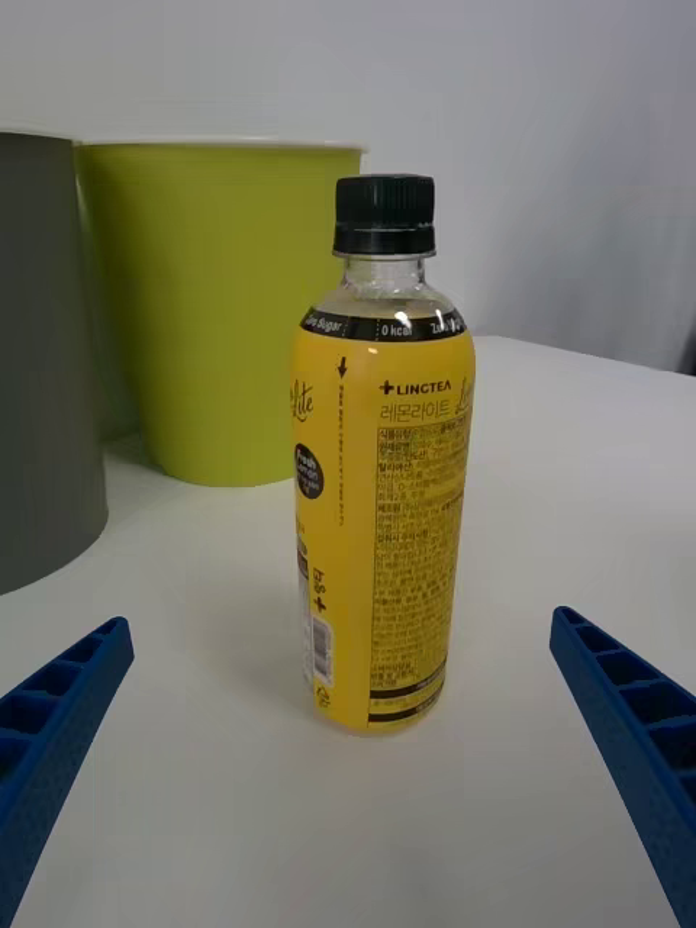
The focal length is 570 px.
Across, is the small PET bottle bigger than 0.08 m?

Nope

Let me know the depth of the gray bin at (36, 361). (in metres) A rough figure will do.

0.28 m

How far is the gray bin at (36, 361) away from the light green bin at (218, 299)? (in metres) A rough figure will do.

0.12 m

